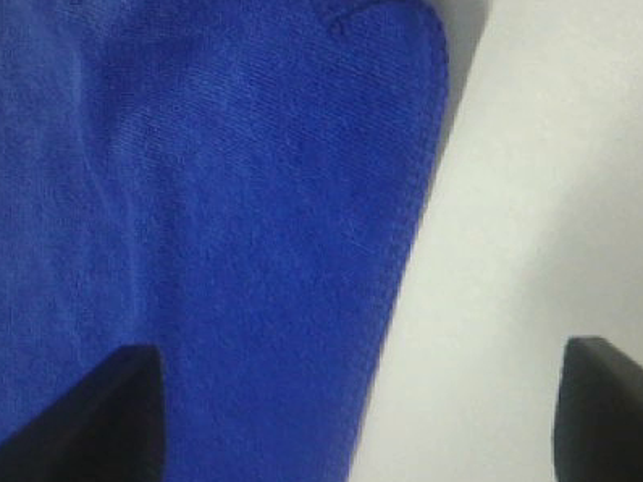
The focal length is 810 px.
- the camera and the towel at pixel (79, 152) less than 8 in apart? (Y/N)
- N.
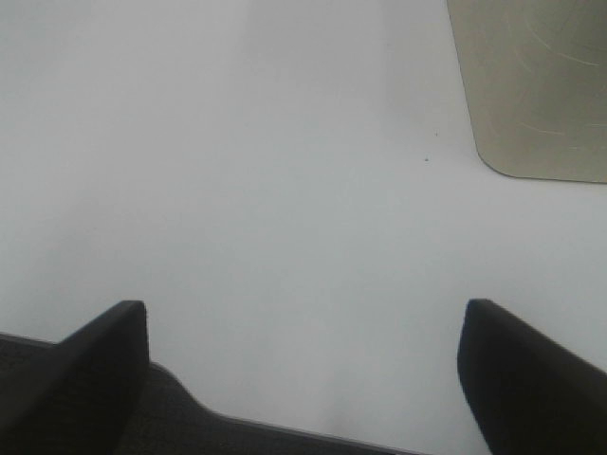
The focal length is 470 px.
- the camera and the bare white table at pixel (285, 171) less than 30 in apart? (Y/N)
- Y.
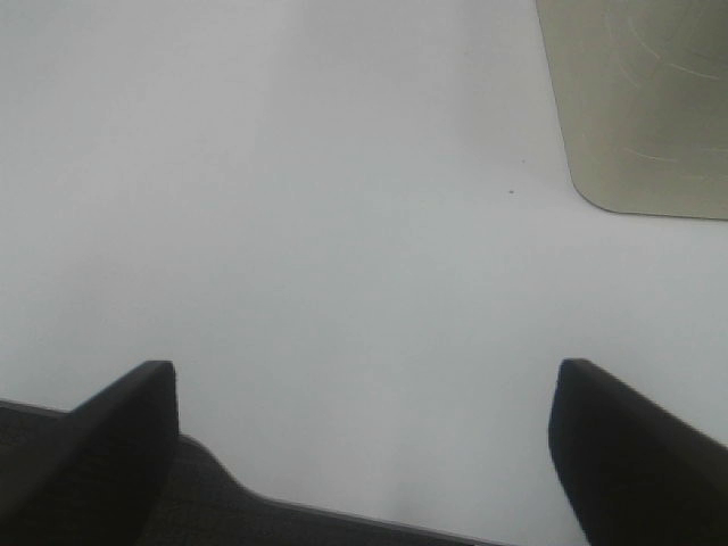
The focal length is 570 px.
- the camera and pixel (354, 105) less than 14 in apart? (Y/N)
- N.
